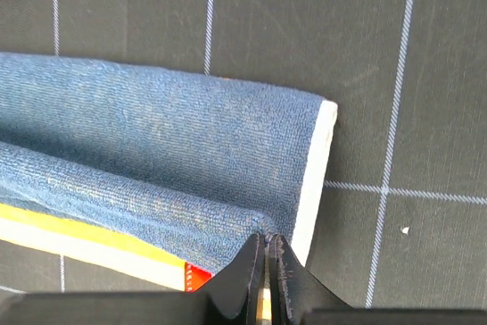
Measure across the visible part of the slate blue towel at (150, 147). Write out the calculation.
Physical size ≈ 9.0 cm
Edges: (137, 236), (163, 69)
Size in the image = √((163 − 137)² + (236 − 69)²) = 169 px
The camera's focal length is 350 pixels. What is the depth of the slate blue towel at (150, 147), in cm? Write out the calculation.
Distance from the camera = focal length × physical size ÷ size in the image = 350 × 9.0 ÷ 169 = 18.6 cm
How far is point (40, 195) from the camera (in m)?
0.182
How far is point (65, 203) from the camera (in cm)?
18.0
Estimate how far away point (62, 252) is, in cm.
24.2
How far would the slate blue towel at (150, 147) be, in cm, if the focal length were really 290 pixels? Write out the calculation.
Distance from the camera = focal length × physical size ÷ size in the image = 290 × 9.0 ÷ 169 = 15.4 cm
